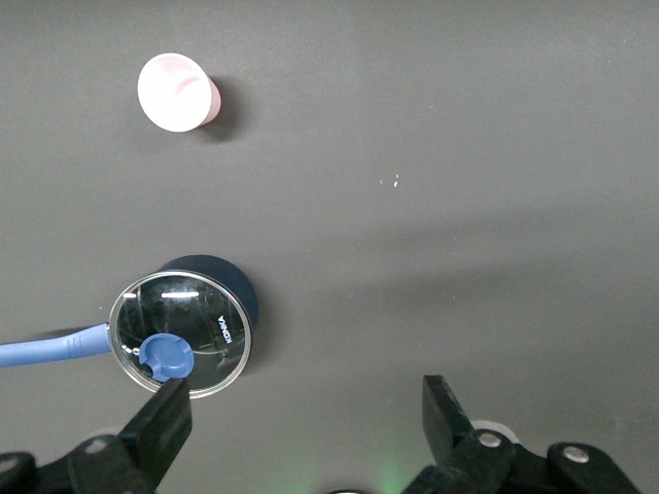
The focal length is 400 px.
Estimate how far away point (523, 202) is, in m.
0.530
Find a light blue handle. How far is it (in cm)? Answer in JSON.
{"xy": [88, 342], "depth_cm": 50.0}
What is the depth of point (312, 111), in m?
0.495
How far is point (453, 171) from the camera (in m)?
0.518
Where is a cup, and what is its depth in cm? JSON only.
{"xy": [179, 98], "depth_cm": 45.6}
